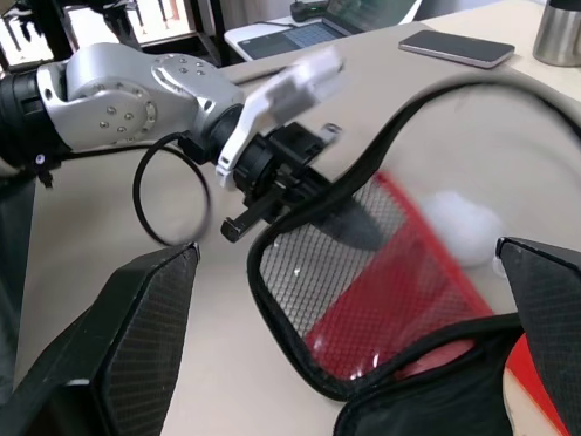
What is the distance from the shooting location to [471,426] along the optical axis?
23.9 cm

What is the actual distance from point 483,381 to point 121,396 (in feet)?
0.784

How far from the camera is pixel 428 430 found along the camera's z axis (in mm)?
241

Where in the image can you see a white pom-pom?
(457, 222)

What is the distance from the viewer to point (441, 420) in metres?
0.243

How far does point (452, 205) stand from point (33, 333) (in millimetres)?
313

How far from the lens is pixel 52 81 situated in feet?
0.925

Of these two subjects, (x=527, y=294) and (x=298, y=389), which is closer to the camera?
(x=527, y=294)

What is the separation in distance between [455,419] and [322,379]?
7.5 centimetres

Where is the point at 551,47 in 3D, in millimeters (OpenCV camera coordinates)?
(346, -226, 599)

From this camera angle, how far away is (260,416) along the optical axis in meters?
0.265

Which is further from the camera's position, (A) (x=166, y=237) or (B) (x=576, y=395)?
(A) (x=166, y=237)

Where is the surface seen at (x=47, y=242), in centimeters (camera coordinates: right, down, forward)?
(-20.6, 2.0, 39.3)

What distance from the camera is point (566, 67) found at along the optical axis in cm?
60.3

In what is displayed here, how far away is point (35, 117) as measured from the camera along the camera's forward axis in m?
0.286

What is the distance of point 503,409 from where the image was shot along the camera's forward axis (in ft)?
0.795

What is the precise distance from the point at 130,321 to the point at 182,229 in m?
0.321

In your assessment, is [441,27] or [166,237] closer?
[166,237]
